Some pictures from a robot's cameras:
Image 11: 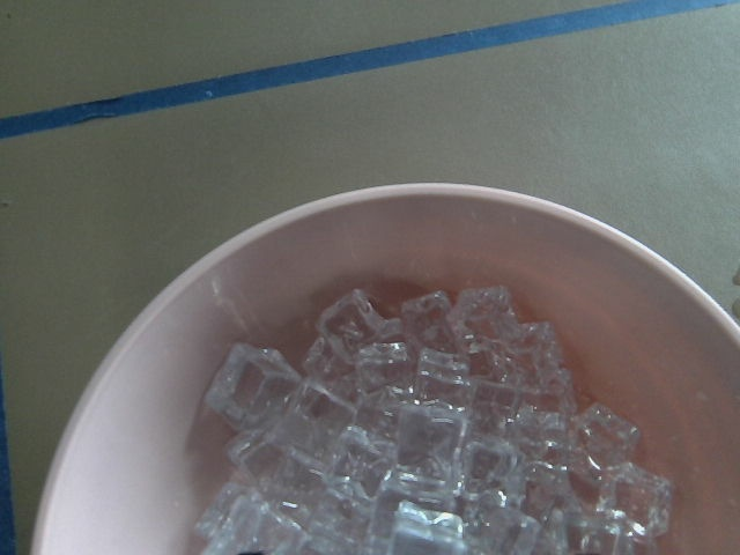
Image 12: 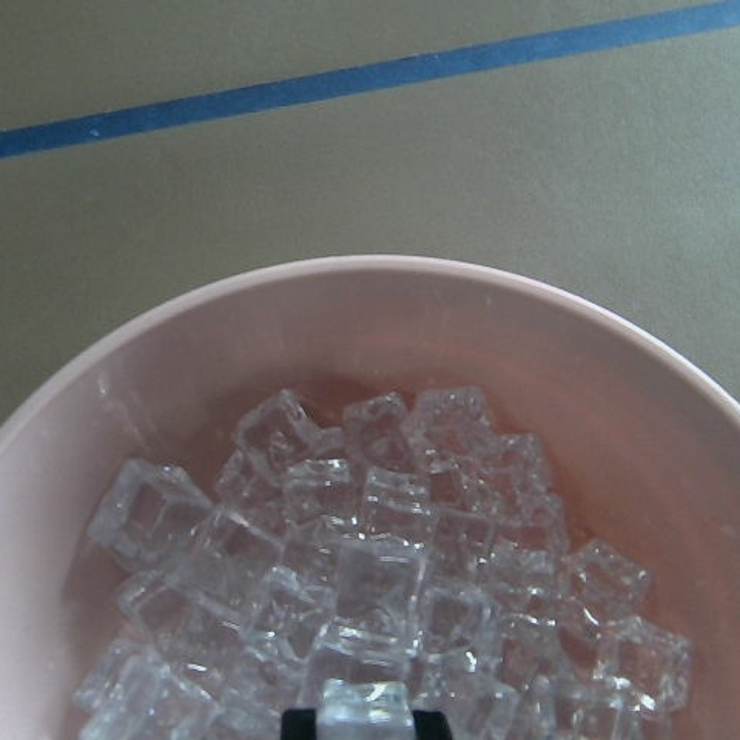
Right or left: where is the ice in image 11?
left
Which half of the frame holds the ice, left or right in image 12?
left
